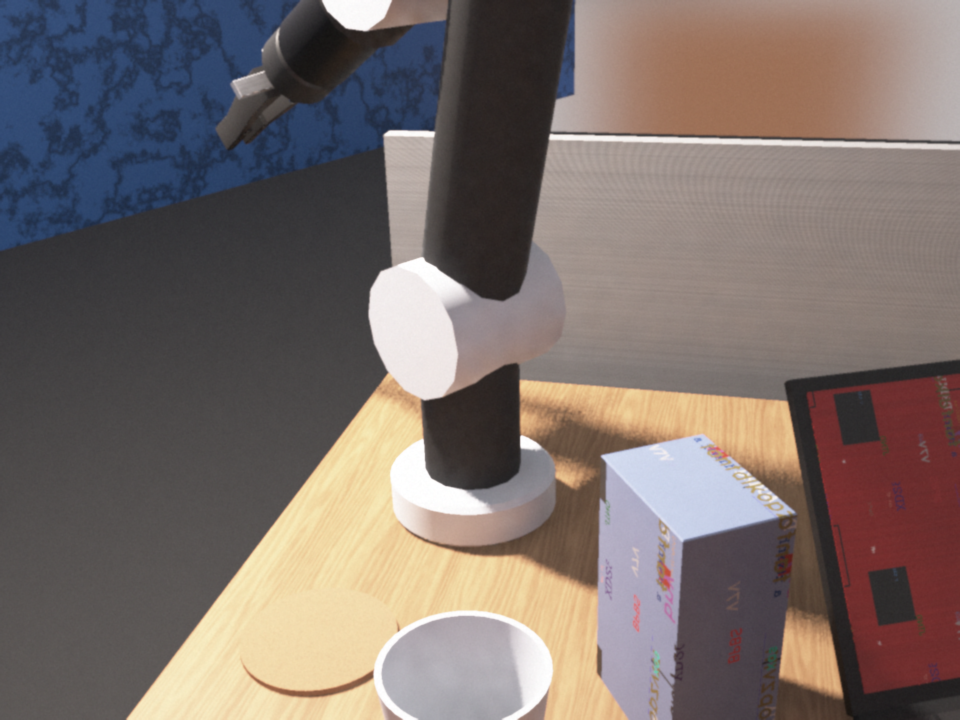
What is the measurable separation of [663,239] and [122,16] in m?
3.25

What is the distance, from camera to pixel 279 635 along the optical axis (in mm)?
680

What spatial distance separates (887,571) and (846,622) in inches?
1.55

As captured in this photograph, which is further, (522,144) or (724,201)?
(724,201)

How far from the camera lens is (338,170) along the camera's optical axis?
175.12 inches

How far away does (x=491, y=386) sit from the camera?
74.7 centimetres

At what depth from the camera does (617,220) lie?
3.273 ft

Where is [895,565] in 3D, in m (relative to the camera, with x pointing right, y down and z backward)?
(0.242, 0.120, -0.610)

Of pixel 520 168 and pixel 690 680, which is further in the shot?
pixel 520 168

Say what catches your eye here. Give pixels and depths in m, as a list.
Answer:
- coaster (316, 641): 0.673 m

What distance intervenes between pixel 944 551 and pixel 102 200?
12.014 feet

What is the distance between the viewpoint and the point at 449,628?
0.54 meters

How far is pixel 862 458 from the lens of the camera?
0.62m

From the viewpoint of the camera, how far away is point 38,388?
2.56 m

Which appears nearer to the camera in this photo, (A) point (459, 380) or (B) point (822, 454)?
(B) point (822, 454)

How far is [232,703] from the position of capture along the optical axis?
0.63 meters

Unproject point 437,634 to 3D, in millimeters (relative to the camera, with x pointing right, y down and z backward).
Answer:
(-22, 142, -543)

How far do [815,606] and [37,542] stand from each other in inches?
64.41
